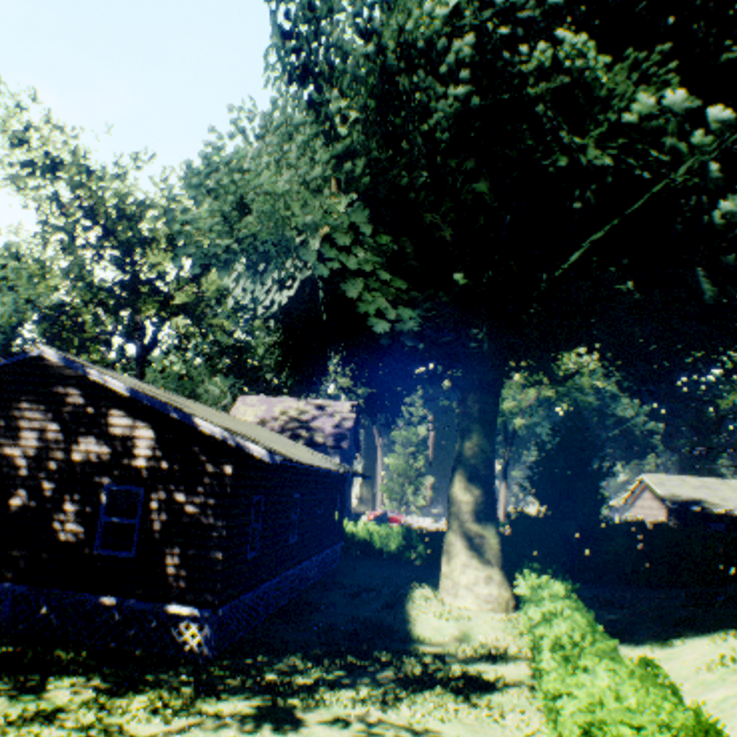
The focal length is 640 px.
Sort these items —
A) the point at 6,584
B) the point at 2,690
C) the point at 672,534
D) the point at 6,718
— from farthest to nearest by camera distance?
the point at 672,534
the point at 6,584
the point at 2,690
the point at 6,718

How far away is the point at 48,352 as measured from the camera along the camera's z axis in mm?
15229

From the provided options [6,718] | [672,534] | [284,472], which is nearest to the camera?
[6,718]

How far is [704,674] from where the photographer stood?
1407 centimetres

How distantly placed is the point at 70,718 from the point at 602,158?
13.8 meters

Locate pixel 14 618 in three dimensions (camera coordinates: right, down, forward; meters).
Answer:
(-9.06, 6.31, 16.05)

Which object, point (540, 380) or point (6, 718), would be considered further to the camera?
point (540, 380)

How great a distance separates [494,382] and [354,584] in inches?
415

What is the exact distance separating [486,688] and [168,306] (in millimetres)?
27494

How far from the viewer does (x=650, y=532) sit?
122 ft

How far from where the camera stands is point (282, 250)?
67.5 feet

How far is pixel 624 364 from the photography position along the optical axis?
2047 centimetres

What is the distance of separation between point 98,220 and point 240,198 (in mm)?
20006

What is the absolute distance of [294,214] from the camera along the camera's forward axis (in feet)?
66.3

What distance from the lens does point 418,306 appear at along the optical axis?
723 inches

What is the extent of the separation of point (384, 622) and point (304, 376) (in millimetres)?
10600

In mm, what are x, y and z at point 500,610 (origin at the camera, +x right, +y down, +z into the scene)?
(4088, 7603, 21304)

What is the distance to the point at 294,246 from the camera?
70.6 feet

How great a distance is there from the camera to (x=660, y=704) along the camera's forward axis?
7.18 meters

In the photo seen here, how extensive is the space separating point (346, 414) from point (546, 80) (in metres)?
45.4

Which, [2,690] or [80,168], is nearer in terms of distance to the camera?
[2,690]

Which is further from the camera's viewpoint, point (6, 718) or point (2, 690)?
point (2, 690)

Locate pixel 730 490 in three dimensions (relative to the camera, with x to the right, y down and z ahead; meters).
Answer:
(25.66, 8.49, 48.73)
